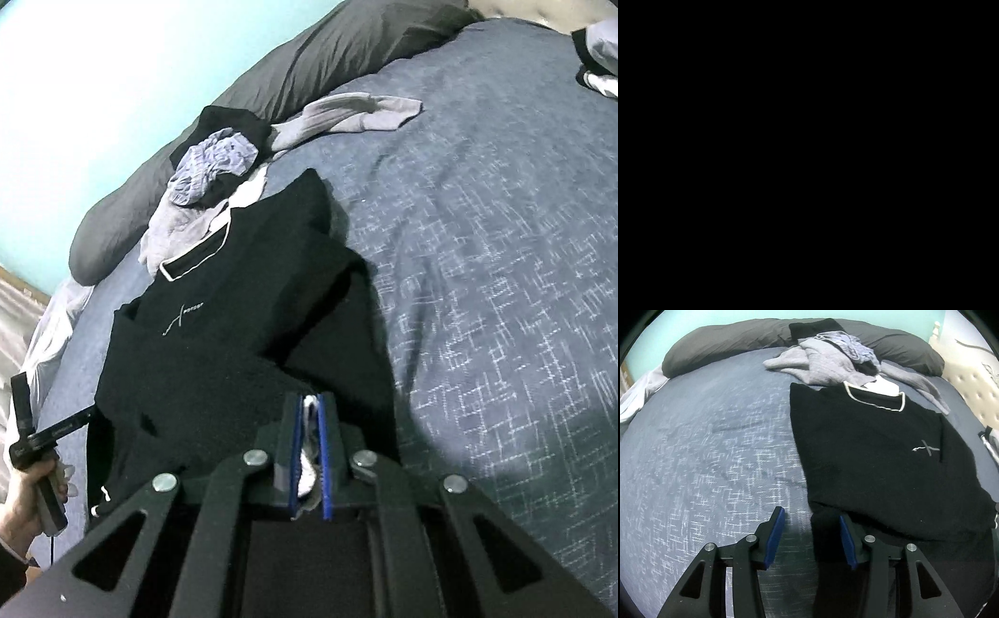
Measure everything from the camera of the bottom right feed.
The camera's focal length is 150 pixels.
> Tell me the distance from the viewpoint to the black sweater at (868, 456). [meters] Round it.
Depth: 0.17 meters.
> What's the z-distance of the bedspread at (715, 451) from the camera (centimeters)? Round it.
Approximately 17 centimeters.
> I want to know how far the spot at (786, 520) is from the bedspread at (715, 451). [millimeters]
About 135 millimeters, straight-line.
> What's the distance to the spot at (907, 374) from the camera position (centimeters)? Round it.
Approximately 36 centimeters.
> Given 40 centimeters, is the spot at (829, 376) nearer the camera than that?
Yes.
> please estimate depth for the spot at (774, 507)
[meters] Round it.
I'd estimate 0.14 meters.
